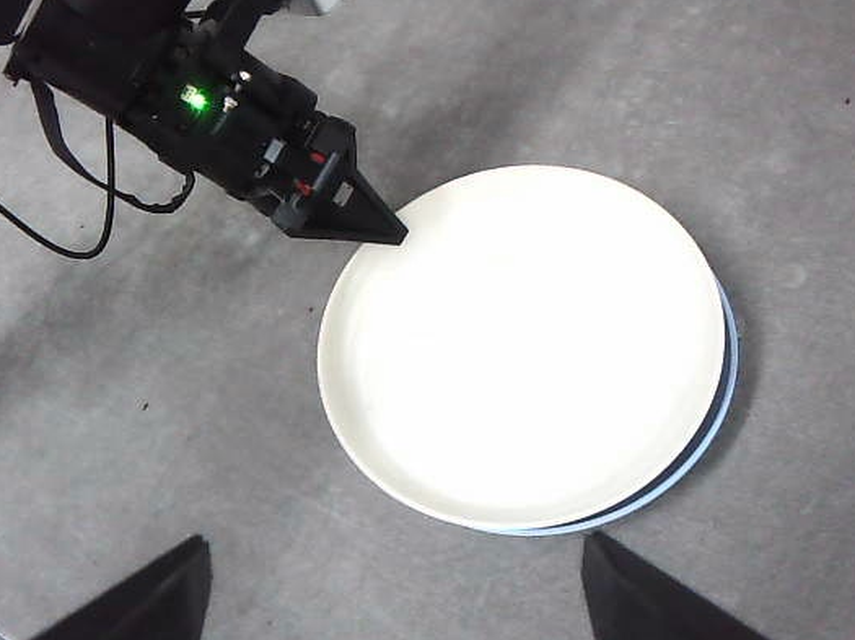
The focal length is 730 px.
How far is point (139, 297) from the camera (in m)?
0.507
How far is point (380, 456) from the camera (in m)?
0.390
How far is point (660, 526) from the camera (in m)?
0.353
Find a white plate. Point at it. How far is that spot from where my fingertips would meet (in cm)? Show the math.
Where the fingertips would meet: at (401, 558), depth ≈ 12.3 cm
White plate: at (521, 360), depth ≈ 40.2 cm
Forward = object depth − fingertip depth = 40.2 − 12.3 = 27.9 cm
Right of the fingertips ≈ 6.8 cm
Down from the fingertips ≈ -4.1 cm
Total distance = √(forward² + right² + down²) = √(27.9² + 6.8² + (-4.1)²) = 29.0 cm
